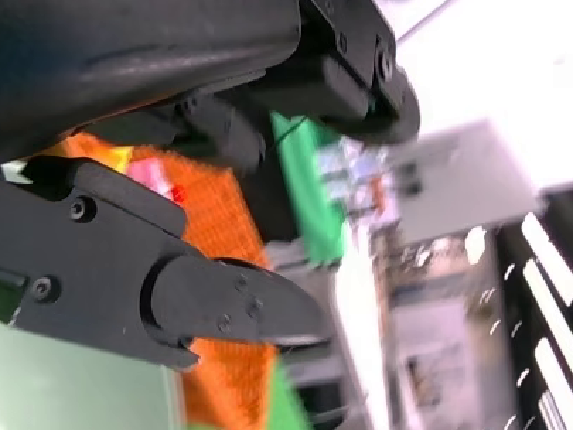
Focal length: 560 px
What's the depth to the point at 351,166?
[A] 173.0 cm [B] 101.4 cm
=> [B]
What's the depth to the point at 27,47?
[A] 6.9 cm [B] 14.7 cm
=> [A]
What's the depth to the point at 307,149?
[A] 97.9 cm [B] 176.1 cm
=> [A]
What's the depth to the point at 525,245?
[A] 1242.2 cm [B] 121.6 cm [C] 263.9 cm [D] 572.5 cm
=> [D]
